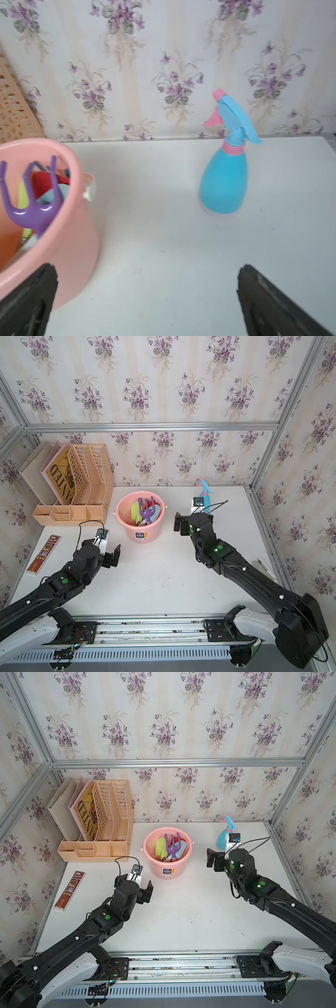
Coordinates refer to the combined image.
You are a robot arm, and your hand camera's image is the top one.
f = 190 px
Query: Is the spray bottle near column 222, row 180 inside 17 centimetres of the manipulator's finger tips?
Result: Nope
